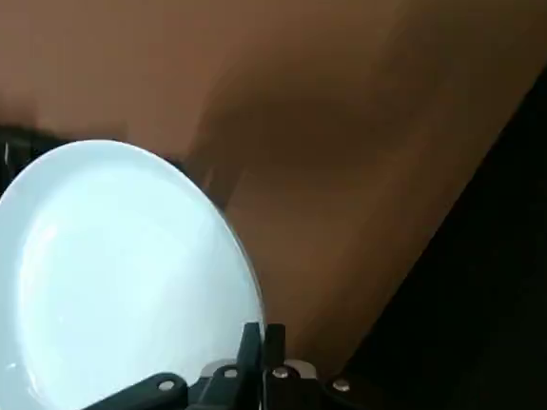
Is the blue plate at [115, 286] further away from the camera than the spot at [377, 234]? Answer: no
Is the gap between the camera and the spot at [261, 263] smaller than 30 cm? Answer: no
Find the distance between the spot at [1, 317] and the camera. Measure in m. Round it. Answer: Roughly 0.19 m from the viewpoint.
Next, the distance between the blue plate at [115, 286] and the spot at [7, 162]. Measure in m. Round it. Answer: Best guess: 0.21 m.
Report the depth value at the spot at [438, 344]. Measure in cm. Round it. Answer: The depth is 56 cm.
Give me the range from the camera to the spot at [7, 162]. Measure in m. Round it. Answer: It's about 0.31 m away.
